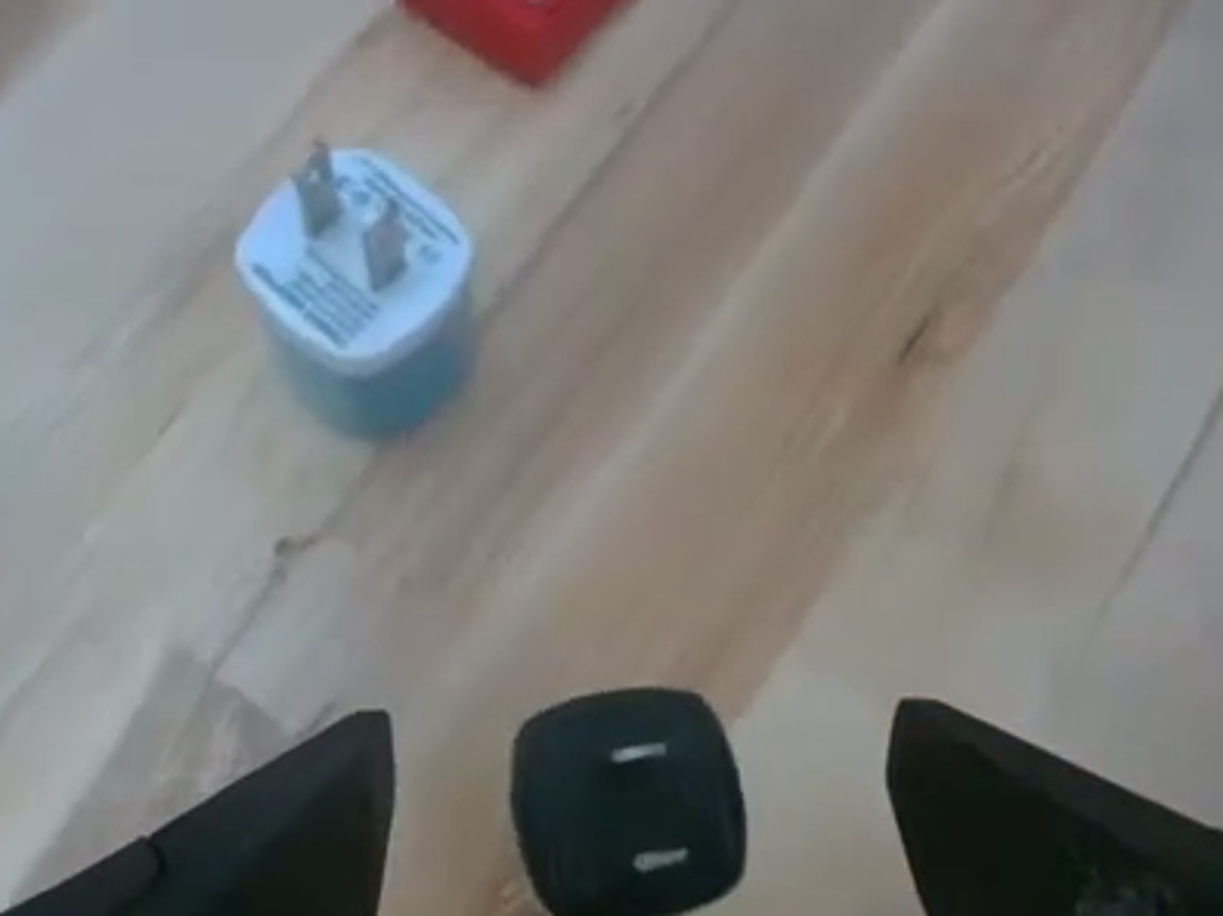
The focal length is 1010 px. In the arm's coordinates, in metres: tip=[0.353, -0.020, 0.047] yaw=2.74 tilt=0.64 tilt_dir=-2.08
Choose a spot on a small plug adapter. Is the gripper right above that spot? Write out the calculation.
Small plug adapter: at (623, 809)
Spot straight below the gripper: (628, 760)
Offset right in the picture ≈ -0.001 m
Offset up in the picture ≈ -0.006 m
Picture right, in the arm's axes = (cos(yaw), sin(yaw)) = (cos(2.74), sin(2.74)) = (-0.920, 0.391)
Picture up, in the arm's axes = (-sin(yaw), cos(yaw)) = (-0.391, -0.920)
Move = offset right · picture right + offset up · picture up = -0.001 · (-0.920, 0.391) + (-0.006) · (-0.391, -0.920) = (0.003, 0.005) m
Target = tip + move = (0.353, -0.020) + (0.003, 0.005) = (0.356, -0.015) m
Length of the move = √(0.003² + 0.005²) = 0.006 m
Lined up (within 0.02 m)? 0.006 < 0.02, so yes
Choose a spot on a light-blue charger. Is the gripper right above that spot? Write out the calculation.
Light-blue charger: at (360, 286)
Spot straight below the gripper: (628, 760)
Offset right in the picture ≈ -0.037 m
Offset up in the picture ≈ 0.068 m
Picture right, in the arm's axes = (cos(yaw), sin(yaw)) = (cos(2.74), sin(2.74)) = (-0.920, 0.391)
Picture up, in the arm's axes = (-sin(yaw), cos(yaw)) = (-0.391, -0.920)
Move = offset right · picture right + offset up · picture up = -0.037 · (-0.920, 0.391) + 0.068 · (-0.391, -0.920) = (0.007, -0.077) m
Target = tip + move = (0.353, -0.020) + (0.007, -0.077) = (0.360, -0.097) m
Length of the move = √(0.007² + (-0.077)²) = 0.077 m
Lined up (within 0.02 m)? 0.077 ≥ 0.02, so no
